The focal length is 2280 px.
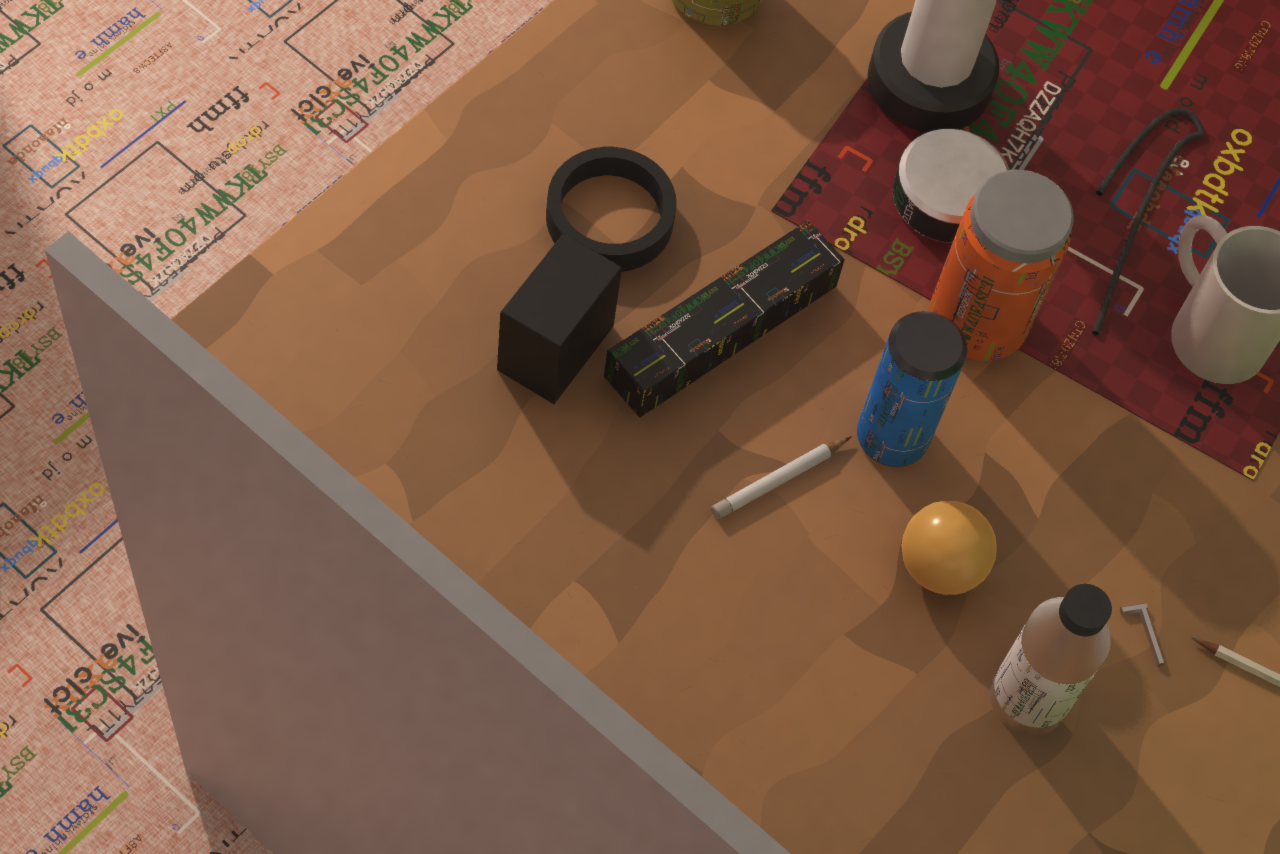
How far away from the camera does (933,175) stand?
1.696 meters

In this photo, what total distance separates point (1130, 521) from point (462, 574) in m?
0.516

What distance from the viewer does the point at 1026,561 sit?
1593 millimetres

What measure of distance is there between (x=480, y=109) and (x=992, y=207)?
415 mm

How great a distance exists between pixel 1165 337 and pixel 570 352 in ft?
1.477

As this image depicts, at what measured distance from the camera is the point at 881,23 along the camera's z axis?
1.806 metres

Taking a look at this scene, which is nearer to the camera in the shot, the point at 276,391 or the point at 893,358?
the point at 893,358

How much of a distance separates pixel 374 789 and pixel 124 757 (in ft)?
1.983

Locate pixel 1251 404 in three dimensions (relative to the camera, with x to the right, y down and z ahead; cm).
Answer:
(44.7, -1.6, 166.7)

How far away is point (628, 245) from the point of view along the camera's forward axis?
65.34 inches

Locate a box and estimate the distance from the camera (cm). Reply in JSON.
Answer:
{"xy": [558, 318], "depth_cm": 155.8}

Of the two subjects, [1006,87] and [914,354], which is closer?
[914,354]

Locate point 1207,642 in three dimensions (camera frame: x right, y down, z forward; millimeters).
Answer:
(390, 148, 1568)

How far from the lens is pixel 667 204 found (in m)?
1.679

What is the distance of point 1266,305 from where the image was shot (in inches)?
66.02

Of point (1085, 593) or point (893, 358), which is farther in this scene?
point (893, 358)

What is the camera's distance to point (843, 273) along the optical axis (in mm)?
1693

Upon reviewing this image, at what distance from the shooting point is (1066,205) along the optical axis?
1.556 metres
